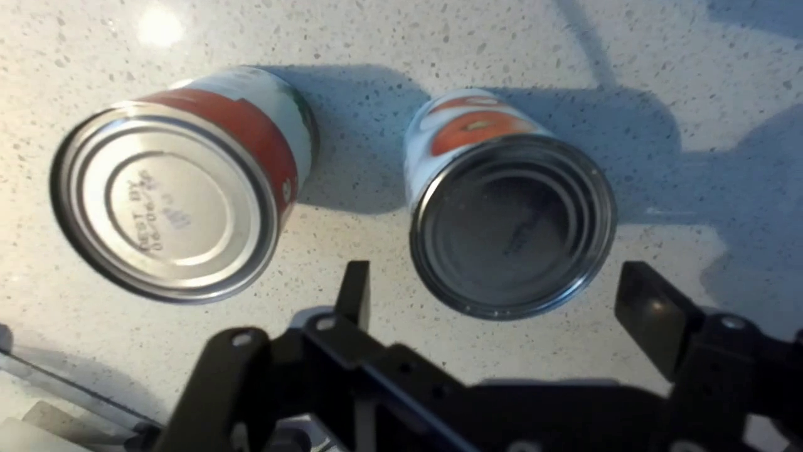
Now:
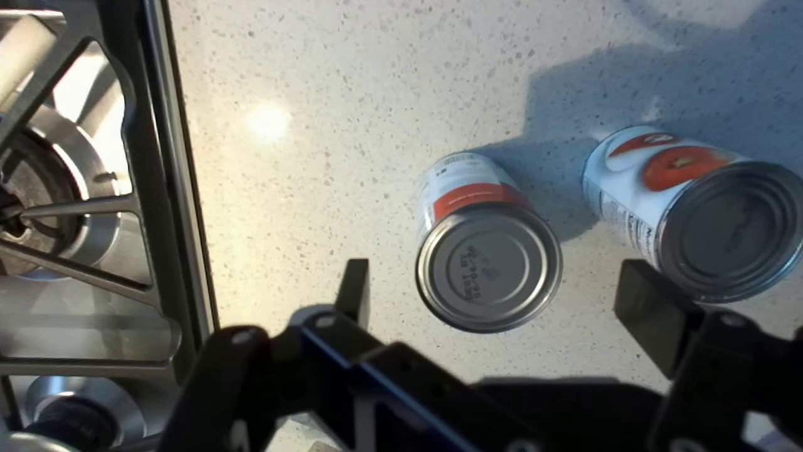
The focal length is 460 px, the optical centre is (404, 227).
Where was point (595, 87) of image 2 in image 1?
[435, 24]
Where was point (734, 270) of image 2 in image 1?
[508, 281]
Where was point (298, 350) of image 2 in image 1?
on the gripper
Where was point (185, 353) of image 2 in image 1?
out of view
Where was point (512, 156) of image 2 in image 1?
[320, 90]
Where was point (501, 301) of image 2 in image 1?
[192, 263]
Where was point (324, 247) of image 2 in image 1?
hidden
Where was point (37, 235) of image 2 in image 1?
out of view
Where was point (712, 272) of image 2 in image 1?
[482, 278]
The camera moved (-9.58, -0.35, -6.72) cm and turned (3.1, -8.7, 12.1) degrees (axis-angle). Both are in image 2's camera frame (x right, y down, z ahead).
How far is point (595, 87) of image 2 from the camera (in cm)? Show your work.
Match in image 1: (435, 24)
Lens distortion: small
With the camera's turn undone = (435, 24) rotated by (-3.1, 8.7, -12.1) degrees = (464, 41)
Parallax in x = 464 - 595 = -131 px
Pixels from centre = 464 - 404 = 60 px
Depth = (focal length × move right - pixels from centre × move ahead) / parallax = (460 × (-9.58) - 60 × (-6.72)) / (-131) = (-4406.8 - (-403.2)) / (-131) = -4003.6 / (-131) = 30.6 cm
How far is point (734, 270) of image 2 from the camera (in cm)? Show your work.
Match in image 1: (508, 281)
Lens distortion: small
With the camera's turn undone = (508, 281) rotated by (-3.1, 8.7, -12.1) degrees = (598, 278)
Parallax in x = 598 - 734 = -136 px
Pixels from centre = 598 - 404 = 194 px
Depth = (focal length × move right - pixels from centre × move ahead) / parallax = (460 × (-9.58) - 194 × (-6.72)) / (-136) = (-4406.8 - (-1303.68)) / (-136) = -3103.12 / (-136) = 22.8 cm
